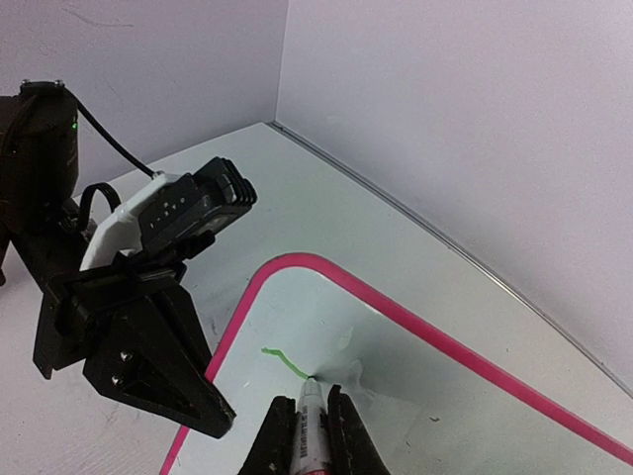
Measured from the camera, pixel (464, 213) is 20.7 in away.
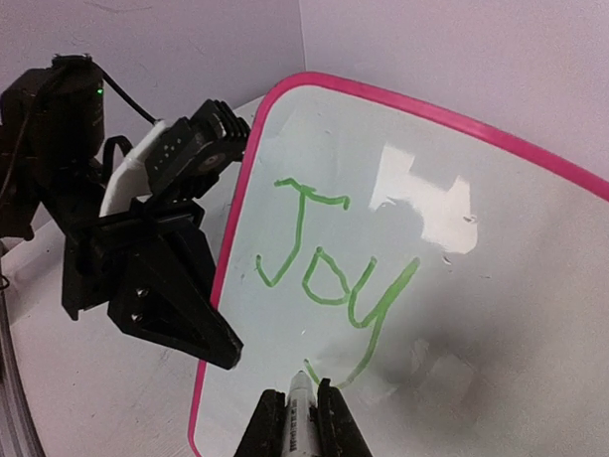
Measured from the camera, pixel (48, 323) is 13.8 in away.
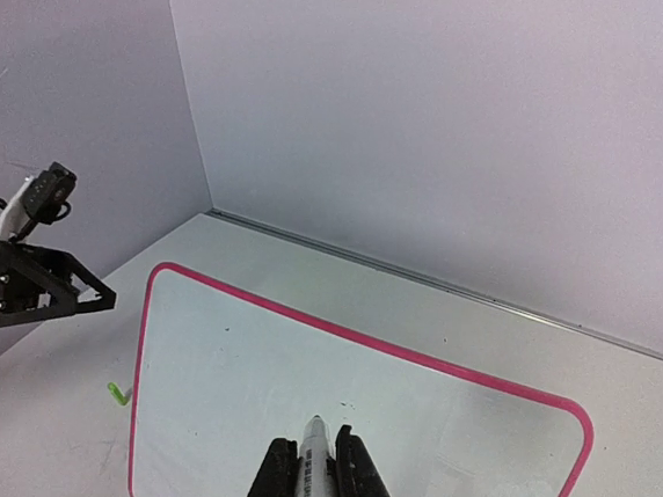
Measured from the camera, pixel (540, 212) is 20.1 in away.
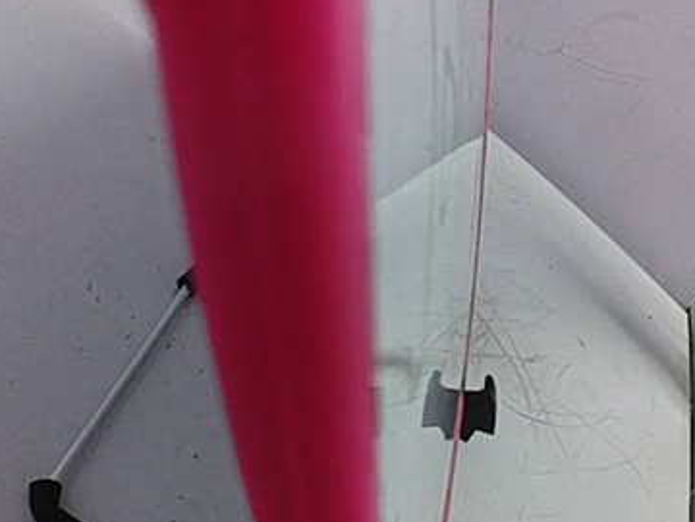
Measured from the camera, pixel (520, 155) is 26.2 in away.
